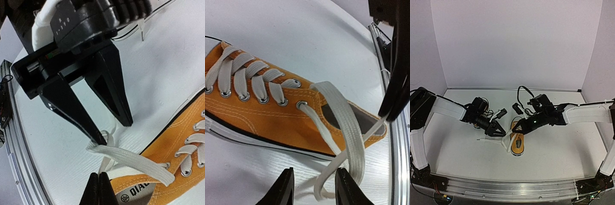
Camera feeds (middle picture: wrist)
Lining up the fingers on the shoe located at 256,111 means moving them 2.0 in to the left and 1.1 in up.
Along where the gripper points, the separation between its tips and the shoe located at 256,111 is 1.5 in.
